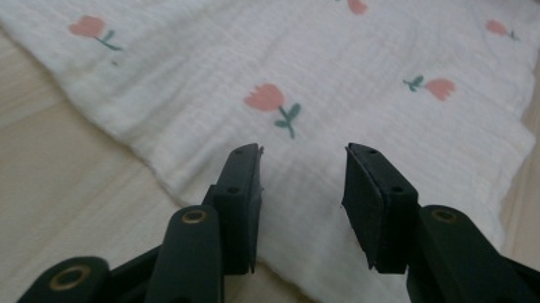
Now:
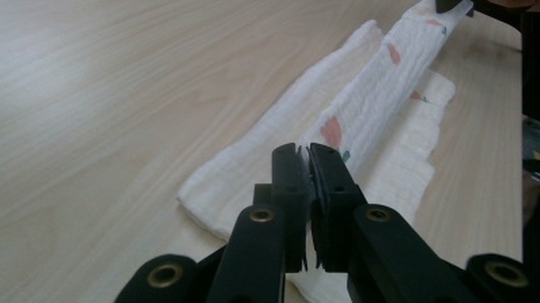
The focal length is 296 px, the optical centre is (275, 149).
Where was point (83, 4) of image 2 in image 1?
out of view
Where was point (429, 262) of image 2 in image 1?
on the gripper
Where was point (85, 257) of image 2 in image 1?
[40, 253]
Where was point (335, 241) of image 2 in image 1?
on the gripper
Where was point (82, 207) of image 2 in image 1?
[44, 168]
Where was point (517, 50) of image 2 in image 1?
out of view
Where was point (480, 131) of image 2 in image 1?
out of view
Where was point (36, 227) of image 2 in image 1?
out of view
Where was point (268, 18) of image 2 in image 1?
out of view
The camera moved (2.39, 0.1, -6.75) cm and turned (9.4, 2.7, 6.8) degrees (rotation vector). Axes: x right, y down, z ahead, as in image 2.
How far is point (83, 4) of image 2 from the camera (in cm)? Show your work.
Same point in image 1: out of view, so can't triangulate
Depth ≈ 27.8 cm
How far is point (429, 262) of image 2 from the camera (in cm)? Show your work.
Same point in image 1: it moves with the camera, so can't triangulate
Depth ≈ 5.5 cm
